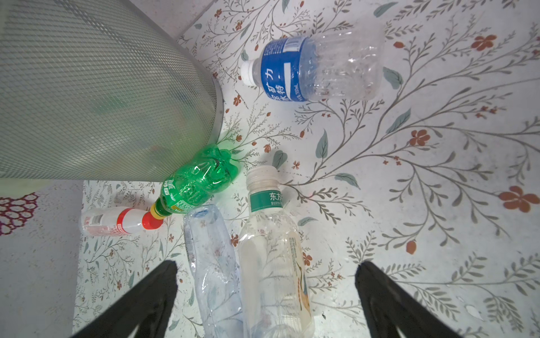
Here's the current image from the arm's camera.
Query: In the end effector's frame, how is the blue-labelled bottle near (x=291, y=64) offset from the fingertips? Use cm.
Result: 2.2 centimeters to the right, 8.8 centimeters up, 15.5 centimeters forward
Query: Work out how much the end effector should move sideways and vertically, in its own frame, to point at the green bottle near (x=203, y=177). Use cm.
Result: 8.9 centimeters to the left, 4.0 centimeters down
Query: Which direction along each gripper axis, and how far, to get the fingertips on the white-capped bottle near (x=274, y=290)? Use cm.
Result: 0.5 centimeters to the right, 8.6 centimeters down, 4.5 centimeters forward
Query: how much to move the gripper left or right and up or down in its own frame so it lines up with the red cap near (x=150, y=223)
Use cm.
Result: 21.4 centimeters to the left, 15.2 centimeters down
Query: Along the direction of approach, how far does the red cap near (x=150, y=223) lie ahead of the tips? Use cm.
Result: 19.8 centimeters
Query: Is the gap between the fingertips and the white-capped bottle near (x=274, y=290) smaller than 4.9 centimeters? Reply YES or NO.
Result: NO
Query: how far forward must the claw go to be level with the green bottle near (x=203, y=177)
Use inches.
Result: 6.2 inches
